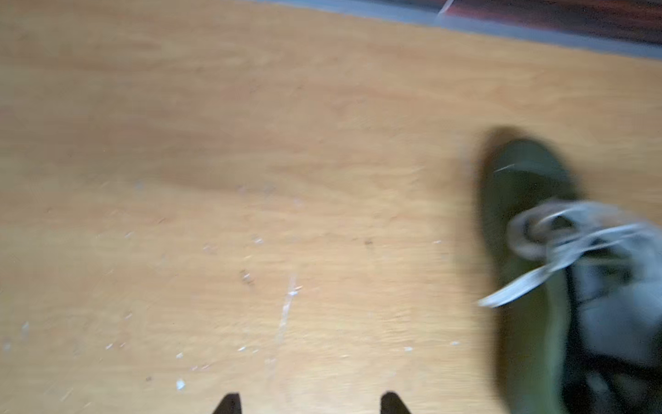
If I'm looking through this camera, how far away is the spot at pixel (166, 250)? About 25.2 cm from the camera.
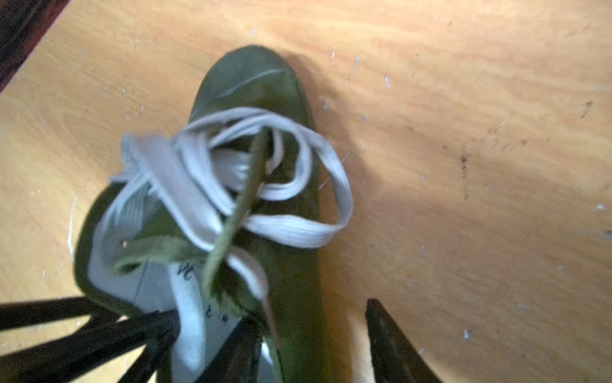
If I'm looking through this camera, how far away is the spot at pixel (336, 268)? About 14.0 cm from the camera.
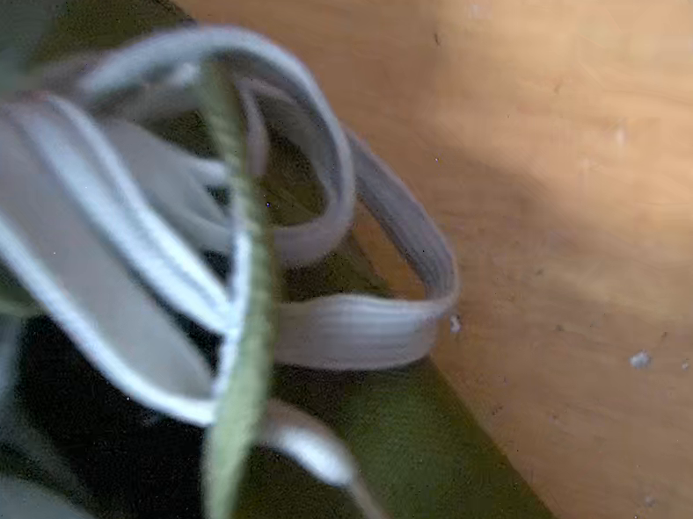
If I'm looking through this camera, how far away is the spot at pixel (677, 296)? About 13.8 cm from the camera.
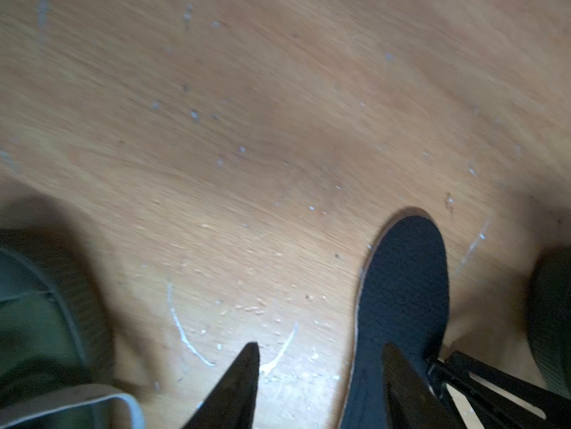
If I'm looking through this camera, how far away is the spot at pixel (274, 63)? About 17.5 cm from the camera.
